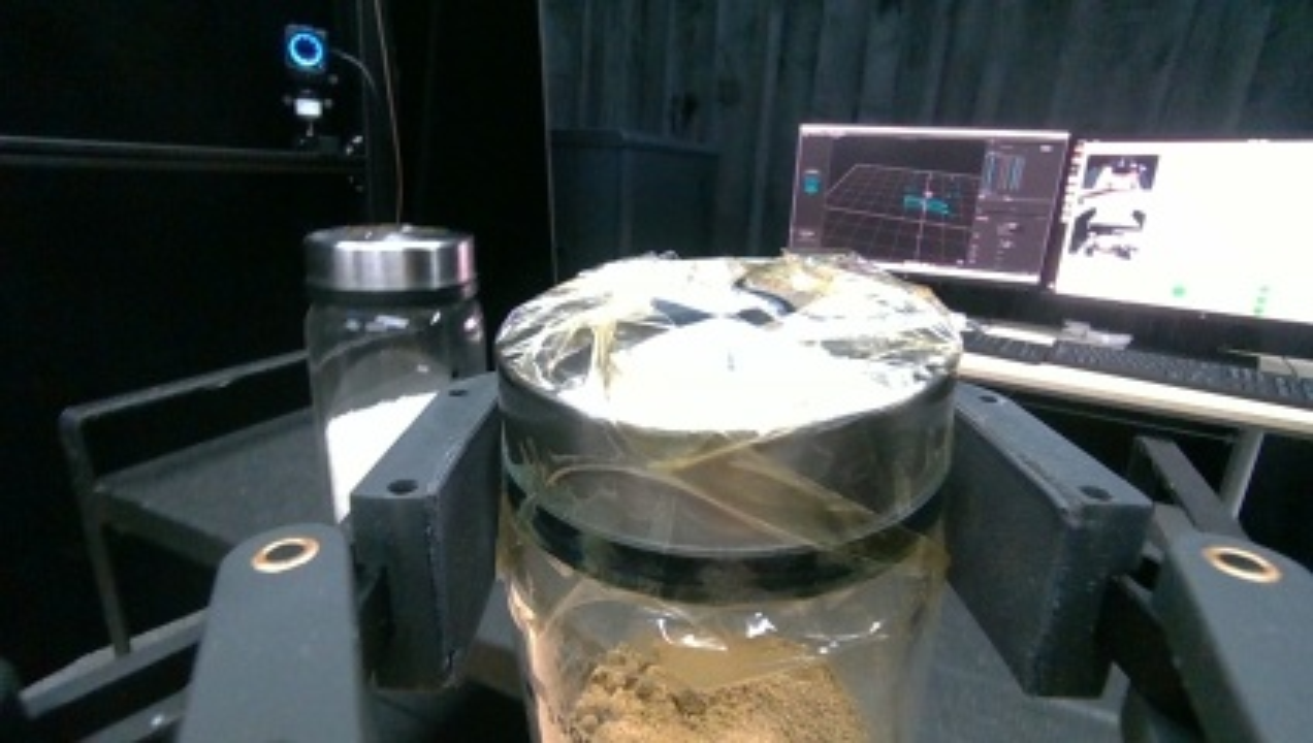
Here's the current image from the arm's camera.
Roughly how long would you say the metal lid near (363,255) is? 47 mm
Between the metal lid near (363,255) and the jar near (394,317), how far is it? 20 mm
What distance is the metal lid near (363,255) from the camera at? 194 mm
